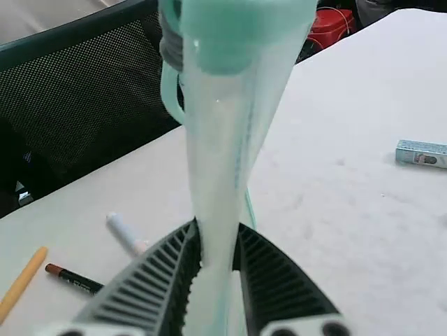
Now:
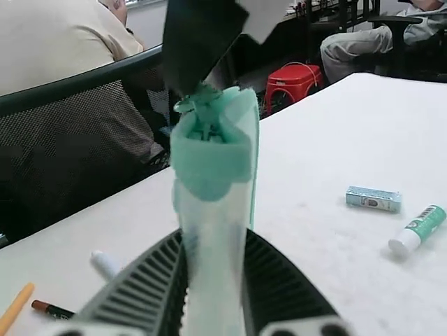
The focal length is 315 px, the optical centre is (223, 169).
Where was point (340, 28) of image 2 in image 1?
out of view
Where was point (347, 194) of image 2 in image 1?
[397, 150]
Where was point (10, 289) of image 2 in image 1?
[24, 251]
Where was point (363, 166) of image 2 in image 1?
[416, 116]
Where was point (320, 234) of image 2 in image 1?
[365, 197]
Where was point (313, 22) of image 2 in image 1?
out of view
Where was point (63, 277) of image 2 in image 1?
[77, 240]
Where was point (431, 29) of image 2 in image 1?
out of view
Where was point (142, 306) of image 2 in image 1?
on the gripper
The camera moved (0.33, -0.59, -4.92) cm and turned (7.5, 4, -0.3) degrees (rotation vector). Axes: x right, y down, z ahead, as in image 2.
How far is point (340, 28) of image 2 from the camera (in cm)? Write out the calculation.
Same point in image 1: out of view, so can't triangulate
Estimated depth ≈ 210.9 cm
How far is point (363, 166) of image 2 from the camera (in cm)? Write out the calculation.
Same point in image 1: (416, 116)
Lens distortion: small
Corrected for the turn = (416, 116) rotated by (-7.5, -4, 0.3) degrees = (385, 160)
Parallax in x = 385 − 363 = 22 px
Pixels from centre = 385 − 223 = 162 px
Depth = (focal length × move right − pixels from centre × move ahead) / parallax = (315 × 0.33 − 162 × (-4.92)) / 22 = (103.95 − (-797.04)) / 22 = 900.99 / 22 = 41.0 cm
